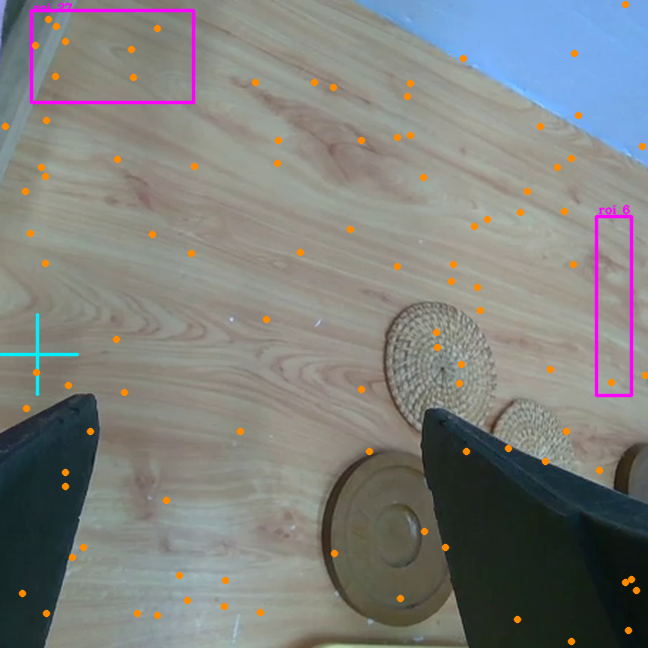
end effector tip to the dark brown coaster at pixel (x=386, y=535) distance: 25.2 centimetres
